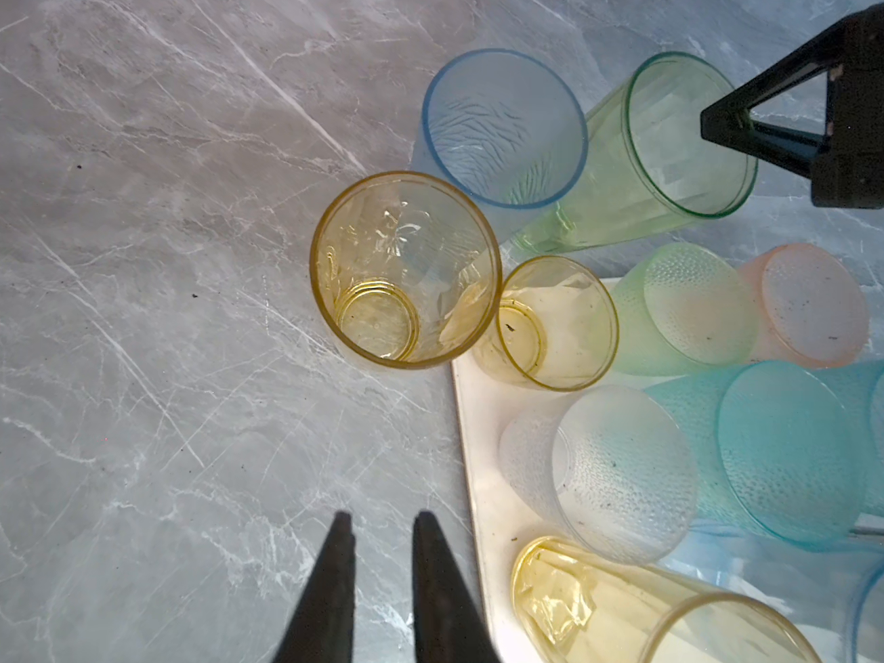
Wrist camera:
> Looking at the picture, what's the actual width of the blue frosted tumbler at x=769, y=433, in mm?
81 mm
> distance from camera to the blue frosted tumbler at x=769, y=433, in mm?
219 mm
